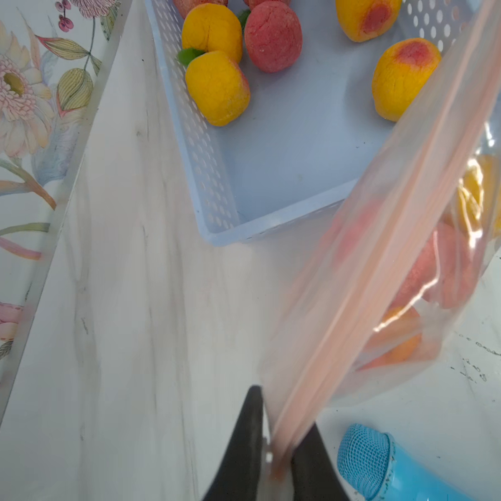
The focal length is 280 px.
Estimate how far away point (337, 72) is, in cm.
29.9
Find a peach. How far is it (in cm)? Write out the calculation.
Pixel: (366, 18)
Endpoints: (338, 21), (395, 21)
Apparent size = 395 - 338 = 57 px
True size ≈ 5.3 cm
Distance from the camera = focal length × true size / apparent size = 280 × 5.3 / 57 = 26.0 cm
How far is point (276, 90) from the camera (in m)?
0.313
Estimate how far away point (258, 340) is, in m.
0.288
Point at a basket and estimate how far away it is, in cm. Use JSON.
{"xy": [271, 168], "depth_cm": 30.4}
